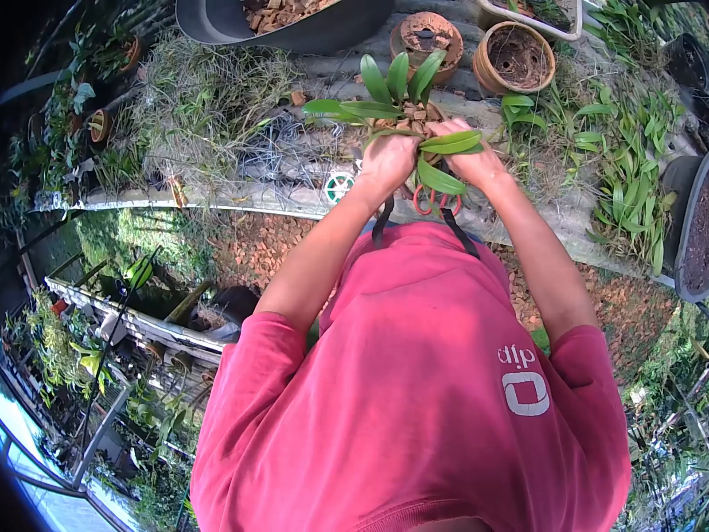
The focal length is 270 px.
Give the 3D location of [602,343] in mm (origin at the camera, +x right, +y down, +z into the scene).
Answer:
(302, 95, 220)

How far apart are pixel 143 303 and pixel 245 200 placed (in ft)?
5.619

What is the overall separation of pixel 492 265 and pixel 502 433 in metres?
0.382

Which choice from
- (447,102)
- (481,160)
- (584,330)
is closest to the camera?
(584,330)

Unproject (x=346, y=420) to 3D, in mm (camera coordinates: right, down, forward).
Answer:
(-8, 113, 179)

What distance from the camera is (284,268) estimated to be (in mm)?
355

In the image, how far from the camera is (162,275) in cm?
166.1

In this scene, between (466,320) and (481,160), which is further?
(481,160)

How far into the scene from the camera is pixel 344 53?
1.741 feet

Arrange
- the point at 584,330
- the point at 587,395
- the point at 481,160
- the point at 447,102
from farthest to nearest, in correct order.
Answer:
1. the point at 447,102
2. the point at 481,160
3. the point at 584,330
4. the point at 587,395

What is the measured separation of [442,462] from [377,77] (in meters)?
0.455

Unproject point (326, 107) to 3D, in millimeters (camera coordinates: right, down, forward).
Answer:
(-44, -226, 342)

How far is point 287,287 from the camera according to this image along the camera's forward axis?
1.117 feet

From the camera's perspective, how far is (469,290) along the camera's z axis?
11.25 inches

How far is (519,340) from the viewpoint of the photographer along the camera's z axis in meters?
0.257

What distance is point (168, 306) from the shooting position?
1.734 meters

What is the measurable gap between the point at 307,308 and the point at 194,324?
1408mm

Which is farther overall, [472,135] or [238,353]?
[472,135]

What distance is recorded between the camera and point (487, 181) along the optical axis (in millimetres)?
371

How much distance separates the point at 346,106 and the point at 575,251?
74.9cm

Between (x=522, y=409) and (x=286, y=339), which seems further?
(x=286, y=339)

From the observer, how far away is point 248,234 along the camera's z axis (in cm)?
146.5

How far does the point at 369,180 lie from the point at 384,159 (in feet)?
0.135
